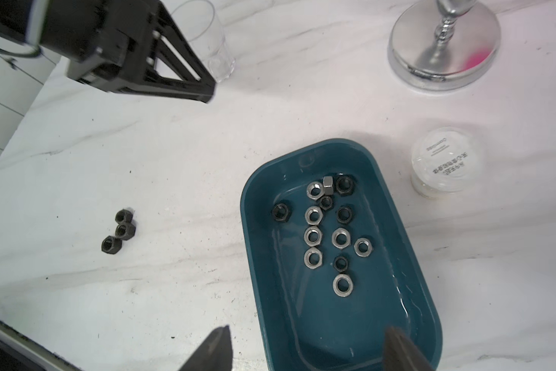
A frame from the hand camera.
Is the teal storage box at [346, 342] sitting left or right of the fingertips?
Right.
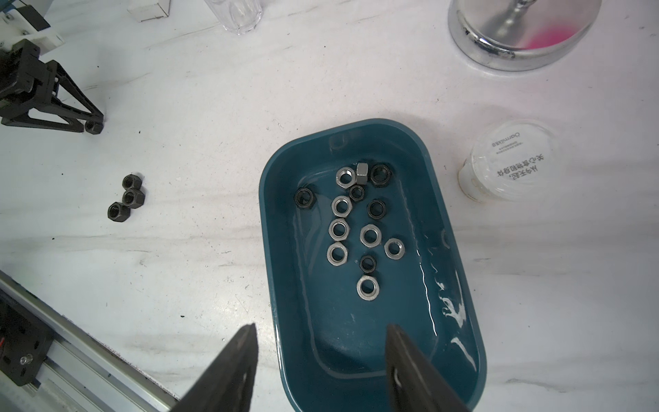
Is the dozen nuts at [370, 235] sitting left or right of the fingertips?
Right.
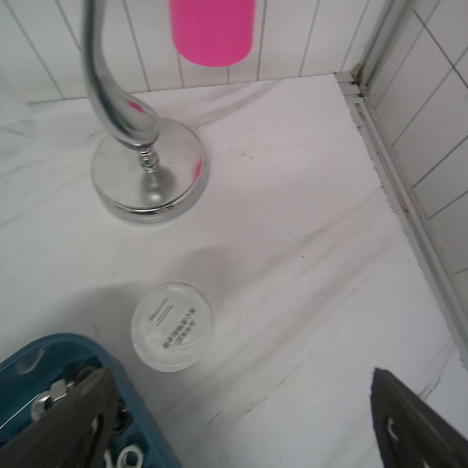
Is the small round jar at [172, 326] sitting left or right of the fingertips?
Left.
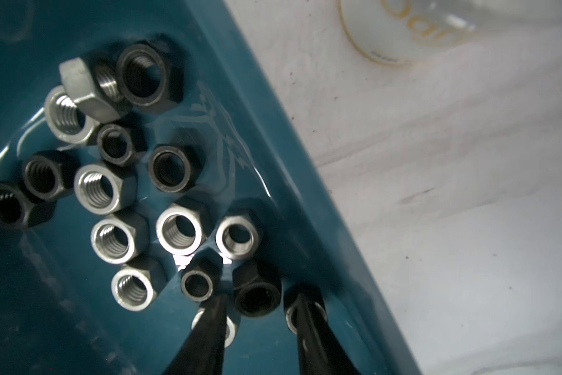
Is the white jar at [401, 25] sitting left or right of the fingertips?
Right.
